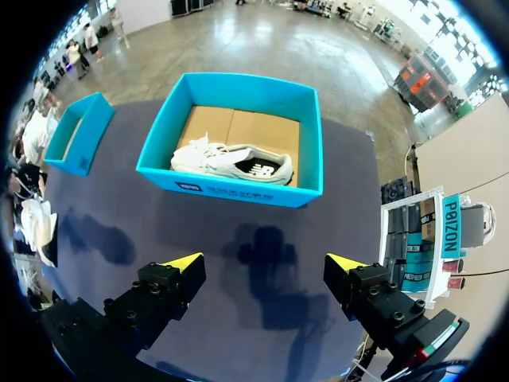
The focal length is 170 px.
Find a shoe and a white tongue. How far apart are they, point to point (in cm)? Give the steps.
Shoe: at (200, 161), depth ≈ 33.2 cm
White tongue: at (234, 157), depth ≈ 31.7 cm
Difference in the image plane ≈ 7.6 cm
Depth difference = 33.2 - 31.7 = 1.5 cm
Total distance = √(difference in the image plane² + depth difference²) = √(7.6² + 1.5²) = 7.7 cm
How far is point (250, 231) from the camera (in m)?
0.403
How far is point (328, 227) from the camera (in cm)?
43.4
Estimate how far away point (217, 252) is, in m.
0.379
